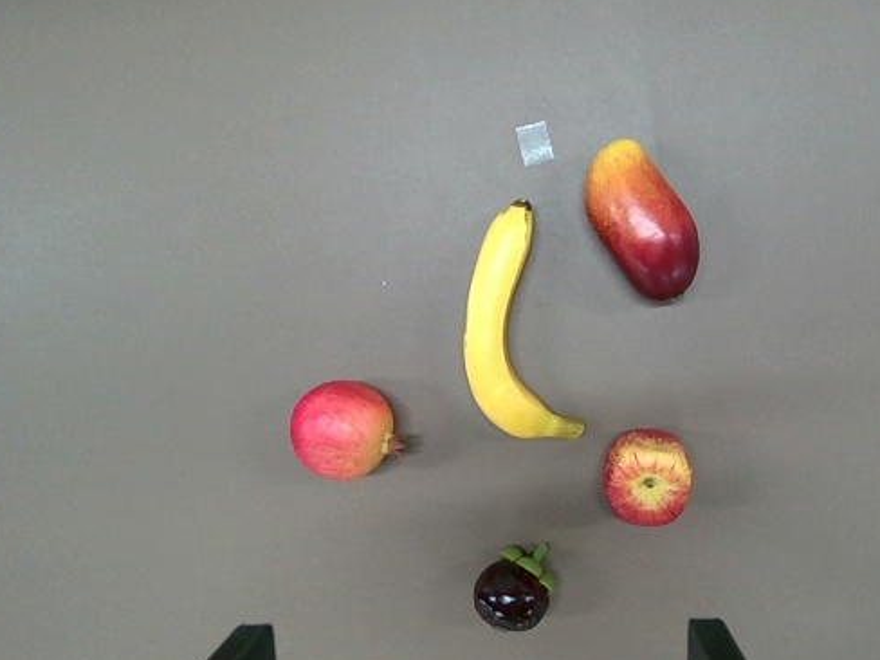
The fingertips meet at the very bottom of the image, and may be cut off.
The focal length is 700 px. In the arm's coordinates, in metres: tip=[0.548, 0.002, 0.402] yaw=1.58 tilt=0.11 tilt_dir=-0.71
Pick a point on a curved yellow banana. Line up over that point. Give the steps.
Curved yellow banana: at (498, 320)
Going straight down, the gripper lands at: (552, 366)
Offset right in the image ≈ -0.040 m
Offset up in the image ≈ 0.041 m
Image right, in the arm's axes = (cos(yaw), sin(yaw)) = (cos(1.58), sin(1.58)) = (-0.009, 1.000)
Image up, in the arm's axes = (-sin(yaw), cos(yaw)) = (-1.000, -0.009)
Move = offset right × image right + offset up × image up = -0.040 × (-0.009, 1.000) + 0.041 × (-1.000, -0.009) = (-0.041, -0.040) m
New position = tip + move = (0.548, 0.002) + (-0.041, -0.040) = (0.507, -0.038) m
Distance to move = √((-0.041)² + (-0.040)²) = 0.057 m
Already lined up (within 0.02 m)? 0.057 ≥ 0.02, so no
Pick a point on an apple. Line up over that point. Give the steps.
Apple: at (650, 476)
Going straight down, the gripper lands at: (552, 366)
Offset right in the image ≈ 0.072 m
Offset up in the image ≈ -0.073 m
Image right, in the arm's axes = (cos(yaw), sin(yaw)) = (cos(1.58), sin(1.58)) = (-0.009, 1.000)
Image up, in the arm's axes = (-sin(yaw), cos(yaw)) = (-1.000, -0.009)
Move = offset right × image right + offset up × image up = 0.072 × (-0.009, 1.000) + (-0.073) × (-1.000, -0.009) = (0.072, 0.073) m
New position = tip + move = (0.548, 0.002) + (0.072, 0.073) = (0.620, 0.075) m
Distance to move = √(0.072² + 0.073²) = 0.103 m
Already lined up (within 0.02 m)? 0.103 ≥ 0.02, so no
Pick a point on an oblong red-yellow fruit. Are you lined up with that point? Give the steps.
Oblong red-yellow fruit: at (642, 220)
Going straight down, the gripper lands at: (552, 366)
Offset right in the image ≈ 0.067 m
Offset up in the image ≈ 0.111 m
Image right, in the arm's axes = (cos(yaw), sin(yaw)) = (cos(1.58), sin(1.58)) = (-0.009, 1.000)
Image up, in the arm's axes = (-sin(yaw), cos(yaw)) = (-1.000, -0.009)
Move = offset right × image right + offset up × image up = 0.067 × (-0.009, 1.000) + 0.111 × (-1.000, -0.009) = (-0.112, 0.066) m
New position = tip + move = (0.548, 0.002) + (-0.112, 0.066) = (0.436, 0.068) m
Distance to move = √((-0.112)² + 0.066²) = 0.130 m
Lined up (within 0.02 m)? 0.130 ≥ 0.02, so no
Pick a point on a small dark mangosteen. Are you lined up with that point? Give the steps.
Small dark mangosteen: at (511, 592)
Going straight down, the gripper lands at: (552, 366)
Offset right in the image ≈ -0.035 m
Offset up in the image ≈ -0.172 m
Image right, in the arm's axes = (cos(yaw), sin(yaw)) = (cos(1.58), sin(1.58)) = (-0.009, 1.000)
Image up, in the arm's axes = (-sin(yaw), cos(yaw)) = (-1.000, -0.009)
Move = offset right × image right + offset up × image up = -0.035 × (-0.009, 1.000) + (-0.172) × (-1.000, -0.009) = (0.172, -0.033) m
New position = tip + move = (0.548, 0.002) + (0.172, -0.033) = (0.720, -0.031) m
Distance to move = √(0.172² + (-0.033)²) = 0.175 m
Lined up (within 0.02 m)? 0.175 ≥ 0.02, so no
